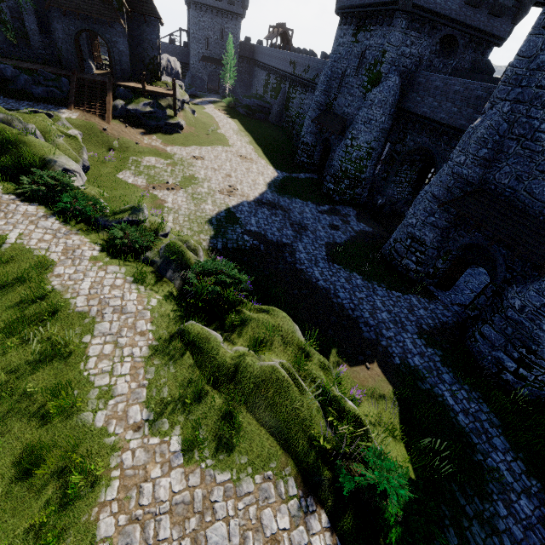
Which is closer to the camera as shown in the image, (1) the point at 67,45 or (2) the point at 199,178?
(2) the point at 199,178

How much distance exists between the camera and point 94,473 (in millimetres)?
5762

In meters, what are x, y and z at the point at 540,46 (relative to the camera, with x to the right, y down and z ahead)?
(12.05, -10.18, 12.27)

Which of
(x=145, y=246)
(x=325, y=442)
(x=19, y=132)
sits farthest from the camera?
(x=19, y=132)

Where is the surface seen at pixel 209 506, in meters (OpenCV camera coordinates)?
(-1.35, 4.97, 5.80)

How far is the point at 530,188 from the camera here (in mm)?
12805

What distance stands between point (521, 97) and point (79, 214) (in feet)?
70.3

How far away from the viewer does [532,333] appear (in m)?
12.0

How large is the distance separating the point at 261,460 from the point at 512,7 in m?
33.7

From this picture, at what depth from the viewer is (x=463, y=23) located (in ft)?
66.7

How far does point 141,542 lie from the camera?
5203 millimetres

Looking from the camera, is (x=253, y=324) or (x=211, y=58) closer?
(x=253, y=324)

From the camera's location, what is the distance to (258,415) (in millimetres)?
7293

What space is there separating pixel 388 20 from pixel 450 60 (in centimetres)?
657

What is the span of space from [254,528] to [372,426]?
523 cm

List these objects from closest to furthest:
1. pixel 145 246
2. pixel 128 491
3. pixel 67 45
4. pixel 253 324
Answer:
1. pixel 128 491
2. pixel 253 324
3. pixel 145 246
4. pixel 67 45

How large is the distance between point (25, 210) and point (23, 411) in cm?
908

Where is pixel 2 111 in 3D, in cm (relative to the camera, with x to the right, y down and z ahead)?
(-1836, -1096, 1850)

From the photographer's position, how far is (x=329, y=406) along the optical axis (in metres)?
7.88

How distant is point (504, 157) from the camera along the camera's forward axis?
45.1 feet

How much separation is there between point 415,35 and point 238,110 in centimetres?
3729

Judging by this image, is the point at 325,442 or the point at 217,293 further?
the point at 217,293

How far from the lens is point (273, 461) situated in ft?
21.6
